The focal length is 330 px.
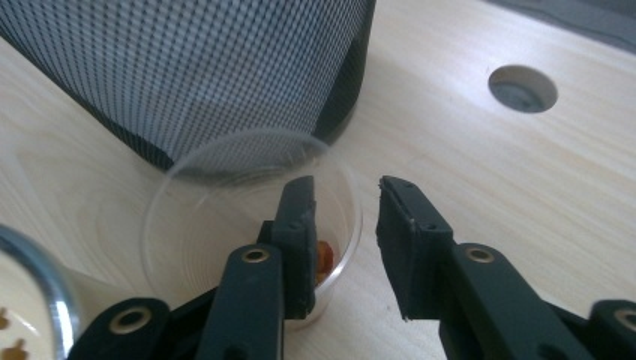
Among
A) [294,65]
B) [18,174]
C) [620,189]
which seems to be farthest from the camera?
[18,174]

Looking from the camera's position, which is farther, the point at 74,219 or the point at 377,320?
the point at 74,219

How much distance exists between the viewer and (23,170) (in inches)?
10.23

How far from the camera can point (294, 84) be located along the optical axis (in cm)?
15.9

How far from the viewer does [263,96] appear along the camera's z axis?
0.505 feet

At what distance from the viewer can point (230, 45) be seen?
0.412 feet

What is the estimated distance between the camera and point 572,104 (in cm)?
24.1

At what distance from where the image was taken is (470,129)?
0.235 metres

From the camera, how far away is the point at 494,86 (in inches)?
10.22

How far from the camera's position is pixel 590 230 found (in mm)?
197

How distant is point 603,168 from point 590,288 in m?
0.086

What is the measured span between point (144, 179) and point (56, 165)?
0.274ft

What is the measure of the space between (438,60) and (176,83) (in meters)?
0.216

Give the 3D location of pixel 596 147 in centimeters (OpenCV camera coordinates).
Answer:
(19.3, -2.2, 22.4)

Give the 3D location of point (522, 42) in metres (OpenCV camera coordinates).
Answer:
(0.174, -0.116, 0.273)

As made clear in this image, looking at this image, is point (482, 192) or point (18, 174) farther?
point (18, 174)

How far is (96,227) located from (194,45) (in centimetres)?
17.3

